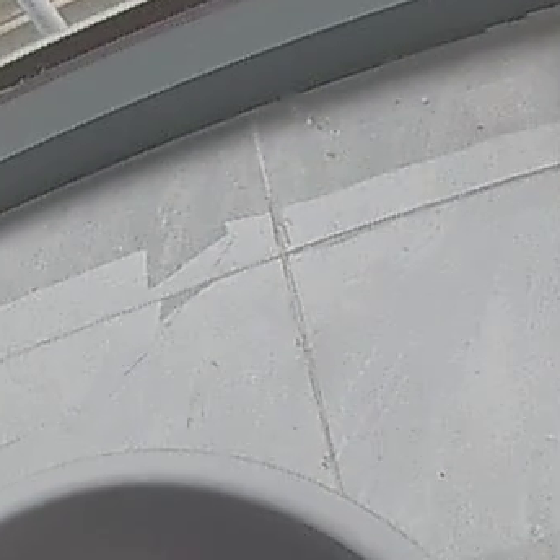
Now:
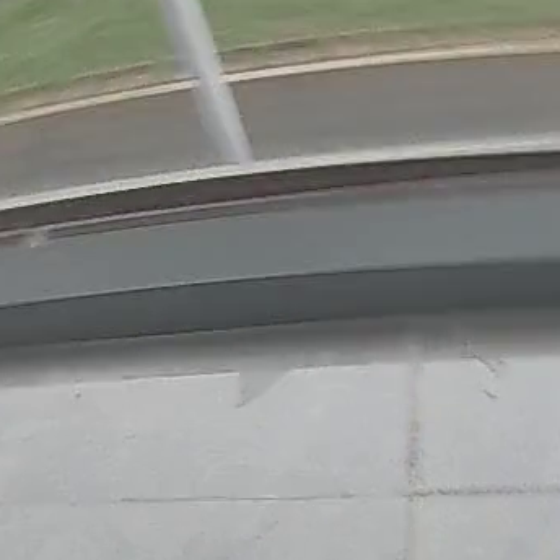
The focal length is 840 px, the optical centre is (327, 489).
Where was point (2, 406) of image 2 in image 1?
out of view
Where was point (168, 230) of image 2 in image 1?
[13, 106]
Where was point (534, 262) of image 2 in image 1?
[336, 29]
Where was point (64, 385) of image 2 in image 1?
out of view
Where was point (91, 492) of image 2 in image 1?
[11, 347]
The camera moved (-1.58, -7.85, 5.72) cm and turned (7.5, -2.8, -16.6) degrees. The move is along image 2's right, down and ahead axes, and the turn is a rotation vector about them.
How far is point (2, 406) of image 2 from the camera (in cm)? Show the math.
In image 1: out of view, so can't triangulate
Depth ≈ 54.7 cm
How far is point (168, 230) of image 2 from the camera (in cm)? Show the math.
In image 1: (13, 106)
Lens distortion: too large to triangulate
Depth ≈ 53.4 cm
